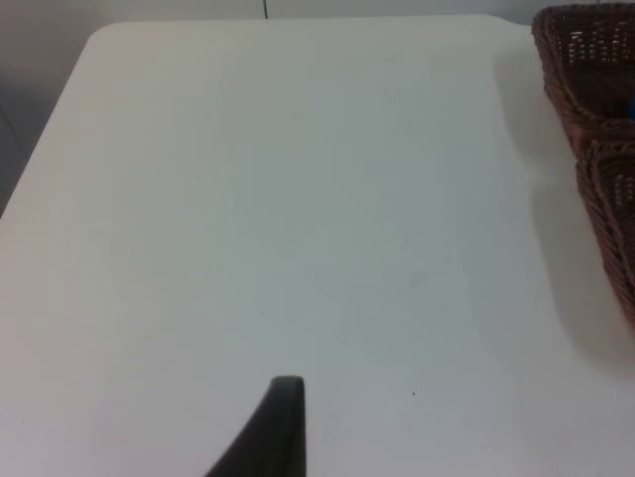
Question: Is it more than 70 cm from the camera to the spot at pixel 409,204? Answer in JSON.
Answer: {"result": false}

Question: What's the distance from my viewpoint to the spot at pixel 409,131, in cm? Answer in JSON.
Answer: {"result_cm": 60.6}

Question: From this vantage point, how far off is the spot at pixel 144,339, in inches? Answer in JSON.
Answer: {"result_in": 18.2}

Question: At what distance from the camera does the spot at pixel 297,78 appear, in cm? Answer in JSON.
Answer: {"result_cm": 67.1}

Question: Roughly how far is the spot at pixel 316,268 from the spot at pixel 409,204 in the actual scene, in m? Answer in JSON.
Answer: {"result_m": 0.109}

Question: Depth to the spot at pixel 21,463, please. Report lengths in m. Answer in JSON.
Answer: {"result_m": 0.404}

